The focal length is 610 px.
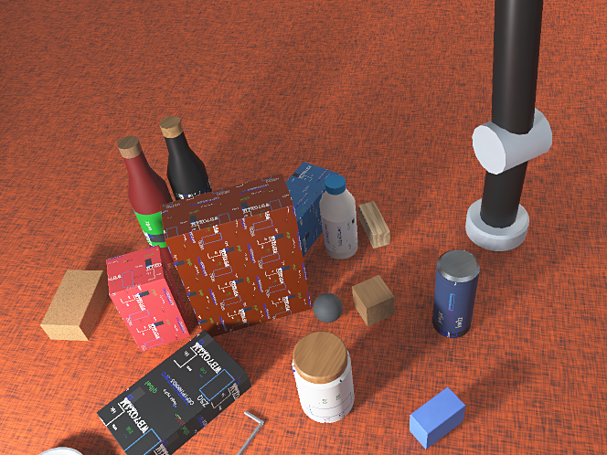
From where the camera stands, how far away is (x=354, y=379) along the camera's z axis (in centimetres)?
81.7

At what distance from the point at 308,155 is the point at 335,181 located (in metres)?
0.278

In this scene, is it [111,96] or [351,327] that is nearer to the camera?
[351,327]

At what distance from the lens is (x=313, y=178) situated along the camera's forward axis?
0.975 metres

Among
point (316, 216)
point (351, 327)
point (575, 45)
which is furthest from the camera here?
point (575, 45)

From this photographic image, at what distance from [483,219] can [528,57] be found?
28.4 centimetres

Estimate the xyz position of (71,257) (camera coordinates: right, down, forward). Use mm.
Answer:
(-393, 50, 1029)

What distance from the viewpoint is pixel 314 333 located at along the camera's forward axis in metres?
0.738

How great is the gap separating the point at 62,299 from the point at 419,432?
1.813ft

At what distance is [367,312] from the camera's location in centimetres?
84.5

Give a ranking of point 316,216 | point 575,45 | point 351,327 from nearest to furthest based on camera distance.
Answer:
point 351,327 < point 316,216 < point 575,45

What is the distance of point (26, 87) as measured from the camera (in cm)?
142.1

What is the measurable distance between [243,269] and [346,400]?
0.211 meters

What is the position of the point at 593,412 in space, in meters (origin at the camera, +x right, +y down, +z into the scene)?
(0.359, 0.229, 0.752)

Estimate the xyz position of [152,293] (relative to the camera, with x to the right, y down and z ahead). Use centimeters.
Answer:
(-20.1, 8.8, 80.5)

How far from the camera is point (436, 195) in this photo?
1035 mm

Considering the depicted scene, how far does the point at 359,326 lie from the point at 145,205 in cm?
36.1

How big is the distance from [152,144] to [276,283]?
1.718 ft

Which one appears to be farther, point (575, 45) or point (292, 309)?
point (575, 45)

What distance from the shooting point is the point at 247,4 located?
158.8cm

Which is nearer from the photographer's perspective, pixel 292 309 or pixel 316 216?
pixel 292 309

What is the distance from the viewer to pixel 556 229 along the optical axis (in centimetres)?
95.5

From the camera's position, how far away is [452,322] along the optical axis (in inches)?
31.99
